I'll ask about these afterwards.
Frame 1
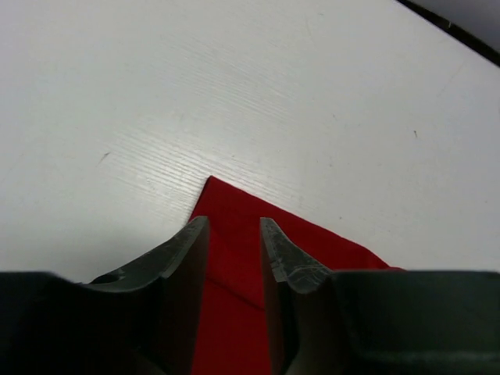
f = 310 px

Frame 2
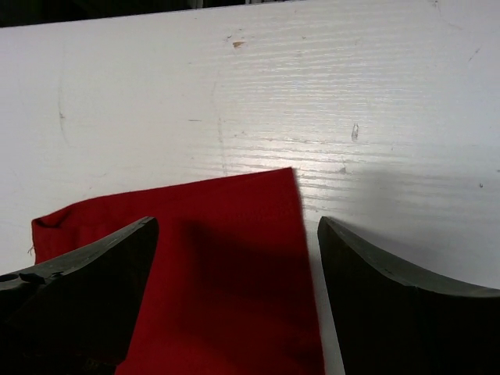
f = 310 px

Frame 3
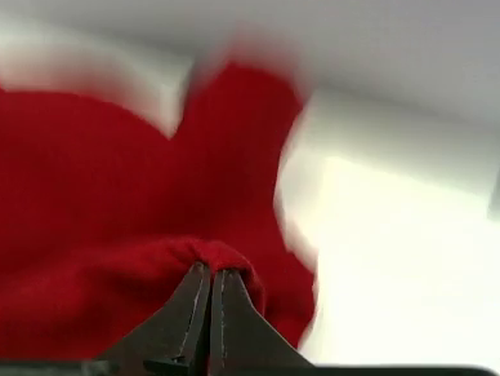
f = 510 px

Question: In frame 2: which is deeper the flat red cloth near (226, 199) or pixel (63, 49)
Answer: I think pixel (63, 49).

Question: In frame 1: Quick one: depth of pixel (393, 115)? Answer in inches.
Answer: Close to 15.6 inches.

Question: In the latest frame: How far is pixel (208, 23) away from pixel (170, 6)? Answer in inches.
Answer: Around 1.9 inches, point to point.

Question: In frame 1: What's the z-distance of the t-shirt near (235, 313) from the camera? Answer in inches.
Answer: Looks like 12.0 inches.

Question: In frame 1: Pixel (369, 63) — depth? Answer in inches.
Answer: Maybe 15.5 inches.

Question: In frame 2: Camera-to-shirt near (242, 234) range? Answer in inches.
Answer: Close to 6.4 inches.

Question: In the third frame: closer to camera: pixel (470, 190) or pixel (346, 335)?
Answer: Pixel (346, 335) is the nearer one.

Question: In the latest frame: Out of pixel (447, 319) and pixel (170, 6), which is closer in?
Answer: Closer: pixel (447, 319)

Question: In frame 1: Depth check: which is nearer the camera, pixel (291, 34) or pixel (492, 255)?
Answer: Pixel (291, 34).

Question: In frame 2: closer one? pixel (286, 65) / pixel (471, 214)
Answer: Closer: pixel (471, 214)

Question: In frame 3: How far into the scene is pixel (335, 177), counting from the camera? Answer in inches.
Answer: About 24.7 inches from the camera.

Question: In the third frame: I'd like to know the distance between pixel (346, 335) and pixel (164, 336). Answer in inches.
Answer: Around 18.1 inches.

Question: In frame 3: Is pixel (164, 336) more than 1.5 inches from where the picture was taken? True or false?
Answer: True

